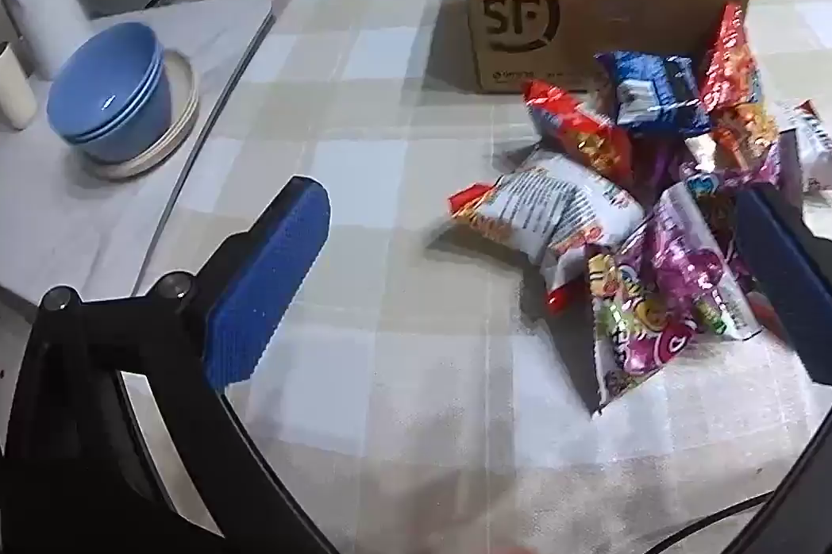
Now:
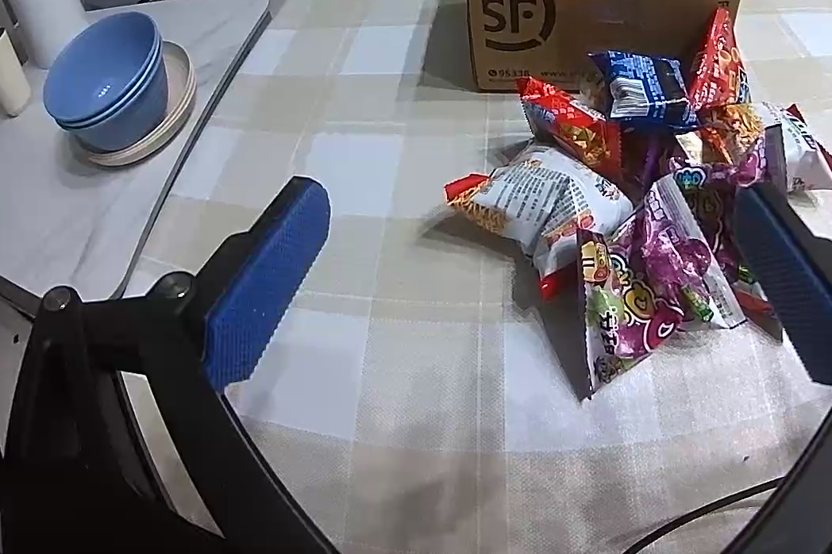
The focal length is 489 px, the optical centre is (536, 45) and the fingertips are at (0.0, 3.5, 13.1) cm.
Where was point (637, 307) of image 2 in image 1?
[648, 319]
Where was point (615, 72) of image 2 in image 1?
[622, 75]
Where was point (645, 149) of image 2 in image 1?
[654, 155]
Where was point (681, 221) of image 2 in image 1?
[693, 230]
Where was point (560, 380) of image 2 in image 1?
[570, 394]
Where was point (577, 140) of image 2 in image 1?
[584, 147]
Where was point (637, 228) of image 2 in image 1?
[647, 238]
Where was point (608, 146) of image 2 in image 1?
[617, 152]
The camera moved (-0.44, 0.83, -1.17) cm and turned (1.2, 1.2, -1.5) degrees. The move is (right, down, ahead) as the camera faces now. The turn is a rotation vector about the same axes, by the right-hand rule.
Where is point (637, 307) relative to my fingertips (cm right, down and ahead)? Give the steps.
Match in image 1: (648, 319)
Lens distortion: too large to triangulate
Depth ≈ 22.1 cm
Right of the camera ≈ 5.2 cm
Down from the camera ≈ 13.5 cm
Offset = (right, down, depth) − fingertips = (5.2, 13.5, 22.1) − (0.0, 3.5, 13.1) = (5.2, 10.0, 9.0) cm
Is that point where the fingertips would close? no
